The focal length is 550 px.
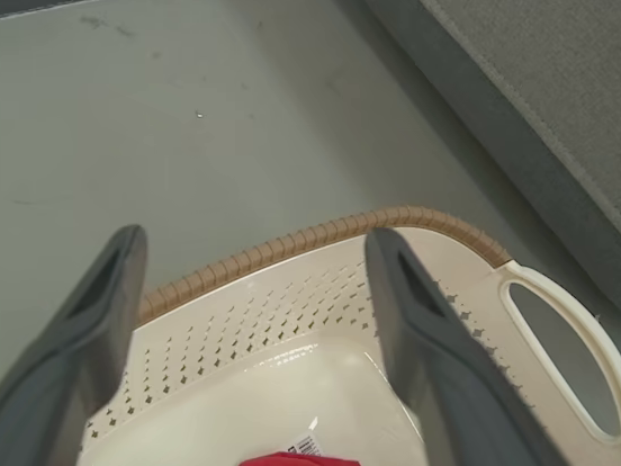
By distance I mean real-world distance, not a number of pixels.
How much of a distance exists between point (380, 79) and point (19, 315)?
43.7 cm

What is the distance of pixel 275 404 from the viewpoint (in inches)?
15.84

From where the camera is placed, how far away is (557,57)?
0.410 m

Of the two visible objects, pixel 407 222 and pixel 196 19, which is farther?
pixel 196 19

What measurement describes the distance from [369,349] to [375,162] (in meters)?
0.206

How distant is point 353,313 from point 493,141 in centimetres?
20.6

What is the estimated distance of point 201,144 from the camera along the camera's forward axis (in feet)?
1.623

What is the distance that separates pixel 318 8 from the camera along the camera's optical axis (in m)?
0.623

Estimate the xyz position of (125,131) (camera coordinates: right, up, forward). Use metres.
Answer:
(-0.166, 0.092, 0.473)

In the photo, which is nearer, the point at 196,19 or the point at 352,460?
the point at 352,460

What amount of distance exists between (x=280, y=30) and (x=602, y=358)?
45.1 cm

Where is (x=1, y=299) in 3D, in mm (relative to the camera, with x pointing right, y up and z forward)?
(-227, -50, 378)

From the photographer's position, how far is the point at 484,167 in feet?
1.962

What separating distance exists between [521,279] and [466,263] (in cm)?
3.3

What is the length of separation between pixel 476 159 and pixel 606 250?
19.3 centimetres

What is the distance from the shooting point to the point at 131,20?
523 mm

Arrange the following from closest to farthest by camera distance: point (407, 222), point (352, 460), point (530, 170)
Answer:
point (407, 222)
point (352, 460)
point (530, 170)

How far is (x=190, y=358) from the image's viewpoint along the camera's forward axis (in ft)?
1.130

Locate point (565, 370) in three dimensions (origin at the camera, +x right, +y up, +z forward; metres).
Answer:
(0.225, -0.123, 0.502)

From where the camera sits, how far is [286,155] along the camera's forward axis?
0.522 metres

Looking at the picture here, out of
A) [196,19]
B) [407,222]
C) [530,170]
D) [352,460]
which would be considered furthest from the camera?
[196,19]

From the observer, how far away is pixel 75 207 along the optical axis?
428 millimetres

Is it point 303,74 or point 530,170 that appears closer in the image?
point 530,170
